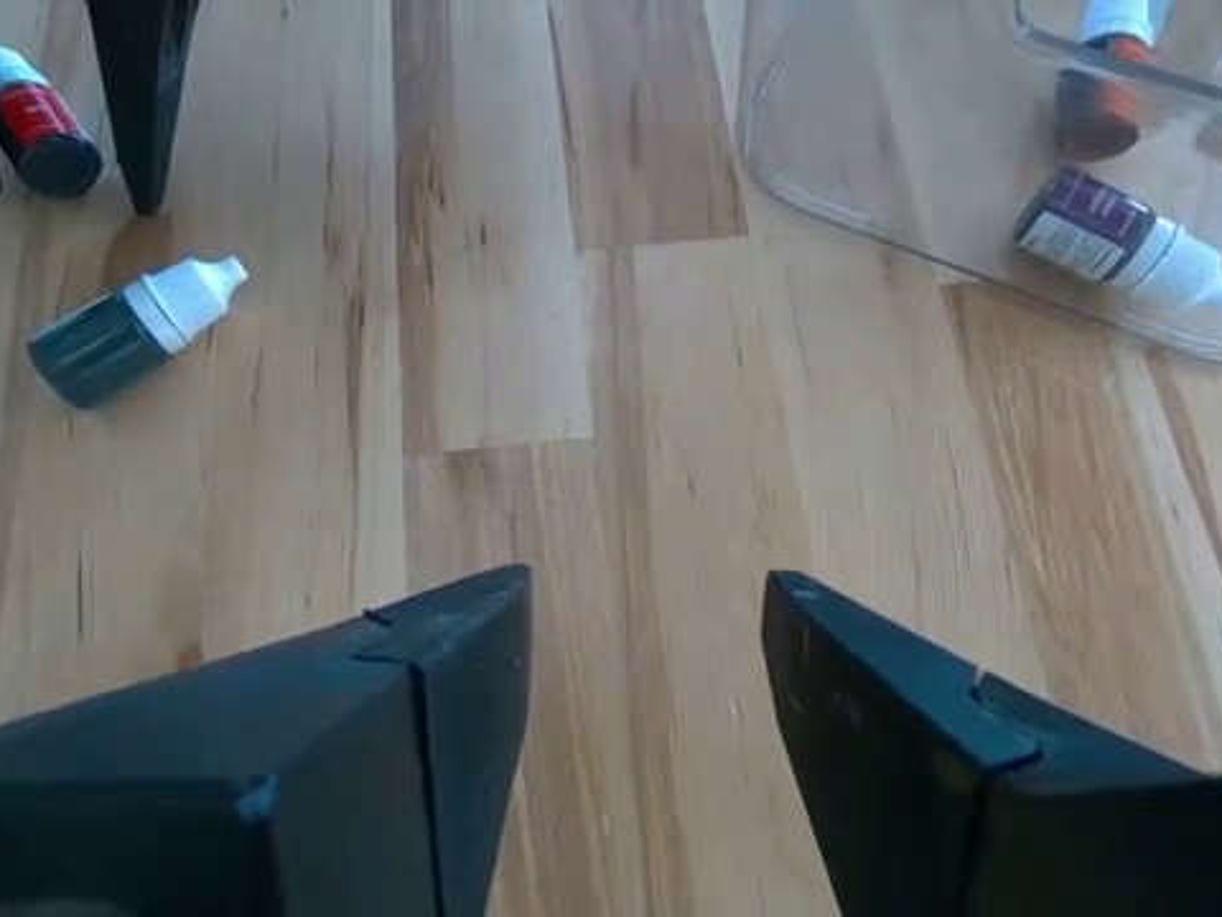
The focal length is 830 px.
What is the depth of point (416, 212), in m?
0.209
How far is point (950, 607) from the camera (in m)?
0.175
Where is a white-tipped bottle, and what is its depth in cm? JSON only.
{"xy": [138, 327], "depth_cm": 18.2}
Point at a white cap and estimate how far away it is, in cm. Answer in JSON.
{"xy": [176, 296], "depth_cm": 18.5}
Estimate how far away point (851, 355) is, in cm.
19.5
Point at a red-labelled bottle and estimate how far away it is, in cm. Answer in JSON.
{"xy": [47, 143], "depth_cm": 19.7}
